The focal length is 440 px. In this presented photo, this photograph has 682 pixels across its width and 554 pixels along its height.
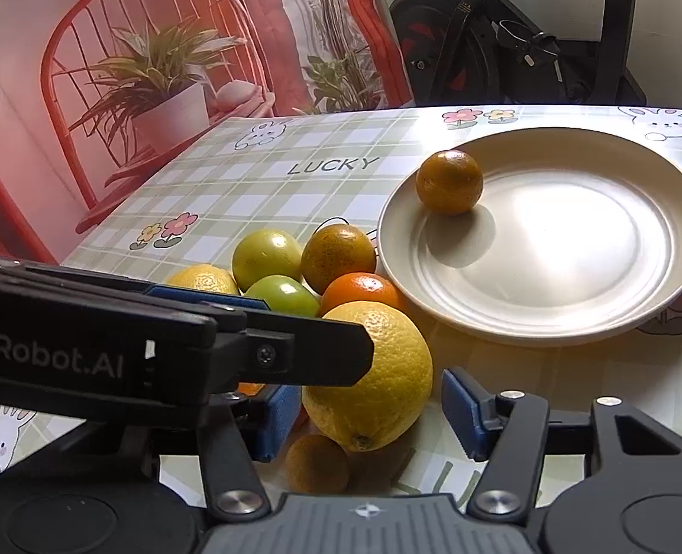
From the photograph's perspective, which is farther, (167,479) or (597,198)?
(597,198)

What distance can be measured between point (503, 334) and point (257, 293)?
0.393 ft

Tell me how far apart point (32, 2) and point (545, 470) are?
0.808 metres

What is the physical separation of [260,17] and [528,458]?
861 millimetres

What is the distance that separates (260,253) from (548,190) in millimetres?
186

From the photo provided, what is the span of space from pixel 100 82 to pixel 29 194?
0.211 metres

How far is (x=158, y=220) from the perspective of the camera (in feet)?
1.416

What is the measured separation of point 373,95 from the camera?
1.067 meters

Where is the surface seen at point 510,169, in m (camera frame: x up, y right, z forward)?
(0.075, 0.118, 0.288)

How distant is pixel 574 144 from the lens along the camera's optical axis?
26.4 centimetres

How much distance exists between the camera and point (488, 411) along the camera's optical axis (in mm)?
93

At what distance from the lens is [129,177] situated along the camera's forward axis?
0.673 m

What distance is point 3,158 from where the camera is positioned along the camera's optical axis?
0.515 metres

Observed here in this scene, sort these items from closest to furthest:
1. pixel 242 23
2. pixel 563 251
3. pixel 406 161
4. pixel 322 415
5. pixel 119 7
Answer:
pixel 322 415, pixel 563 251, pixel 406 161, pixel 119 7, pixel 242 23

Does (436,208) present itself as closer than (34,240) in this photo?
Yes

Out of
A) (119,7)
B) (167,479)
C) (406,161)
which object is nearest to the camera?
(167,479)

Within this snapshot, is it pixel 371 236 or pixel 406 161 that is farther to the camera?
pixel 406 161

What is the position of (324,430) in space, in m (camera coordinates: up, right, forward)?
(-0.059, -0.007, 0.163)

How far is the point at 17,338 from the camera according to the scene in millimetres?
55

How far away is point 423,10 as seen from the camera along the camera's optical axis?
1036 millimetres

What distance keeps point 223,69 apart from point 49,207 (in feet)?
1.256

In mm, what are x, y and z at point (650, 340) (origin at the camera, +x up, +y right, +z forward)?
(-30, 142, 166)

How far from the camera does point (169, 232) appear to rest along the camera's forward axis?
404 millimetres
